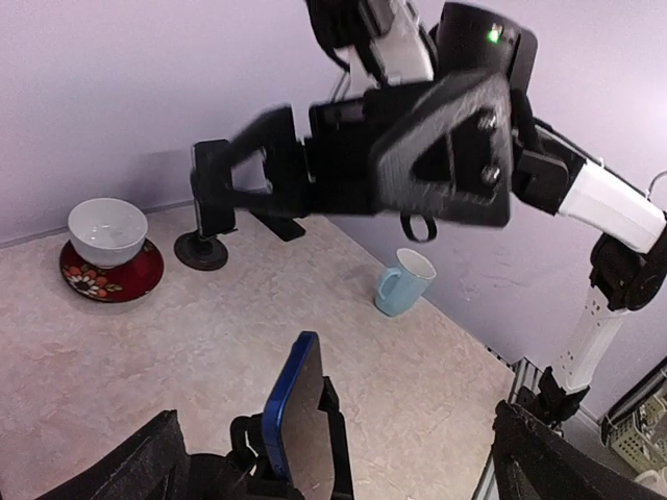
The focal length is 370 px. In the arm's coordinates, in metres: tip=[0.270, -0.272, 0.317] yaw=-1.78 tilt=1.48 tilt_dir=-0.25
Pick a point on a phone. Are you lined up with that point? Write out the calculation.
Phone: pixel (295, 427)
Where the gripper would land if it went straight down: below the image
Gap right in the image ≈ 0.005 m
Gap up in the image ≈ 0.034 m
Image right, in the arm's axes = (cos(yaw), sin(yaw)) = (cos(-1.78), sin(-1.78)) = (-0.208, -0.978)
Image up, in the arm's axes = (-sin(yaw), cos(yaw)) = (0.978, -0.208)
Move = gap right · image right + gap up · image up = 0.005 · (-0.208, -0.978) + 0.034 · (0.978, -0.208) = (0.032, -0.012) m
Target = tip + move = (0.270, -0.272) + (0.032, -0.012) = (0.302, -0.284) m
Distance to move = √(0.032² + (-0.012)²) = 0.034 m
Lined up (within 0.02 m)? 0.034 ≥ 0.02, so no
